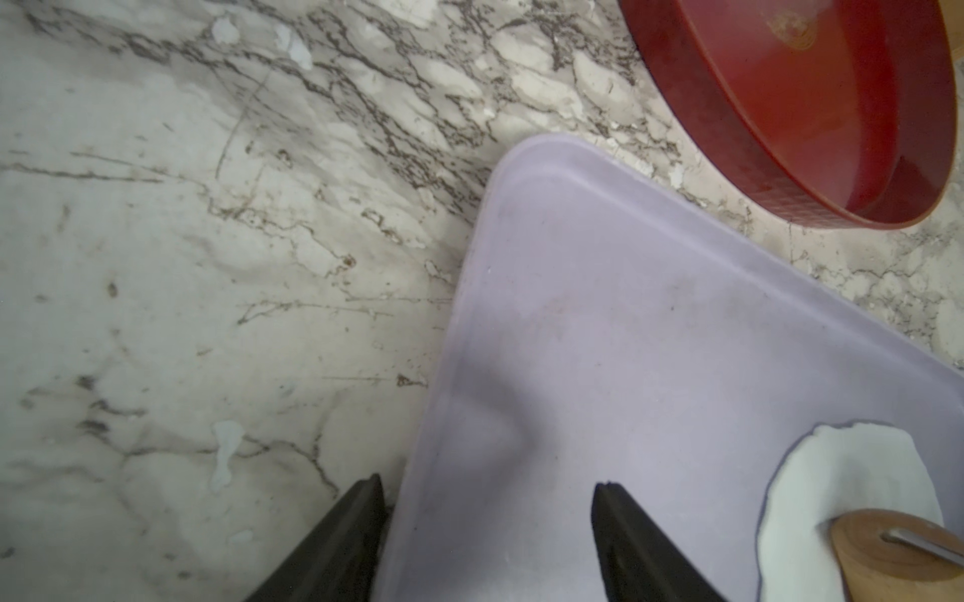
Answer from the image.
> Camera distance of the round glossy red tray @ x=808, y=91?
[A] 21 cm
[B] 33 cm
[A] 21 cm
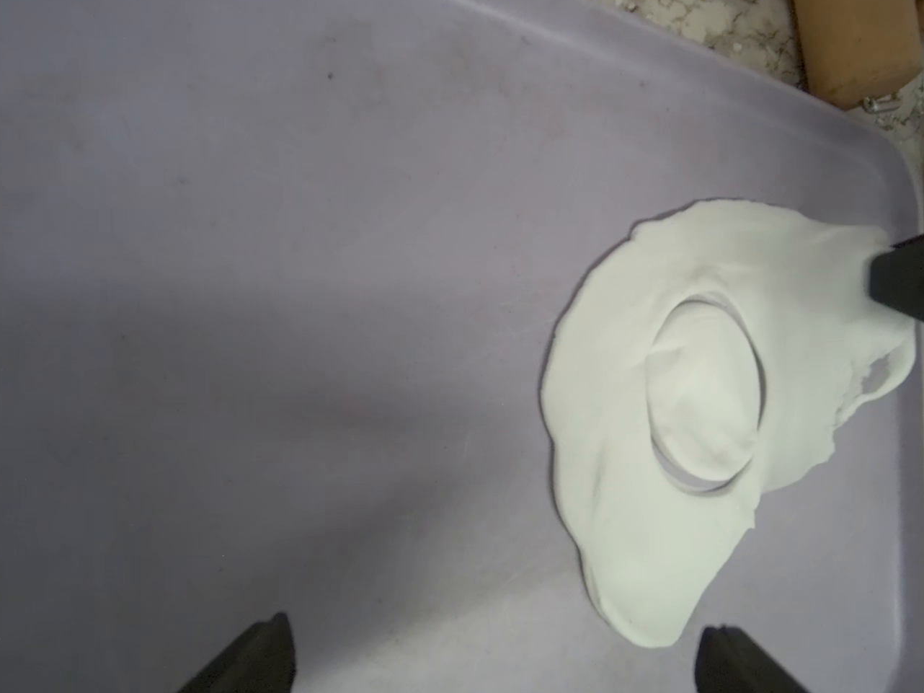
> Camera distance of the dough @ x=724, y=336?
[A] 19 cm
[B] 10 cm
[A] 19 cm
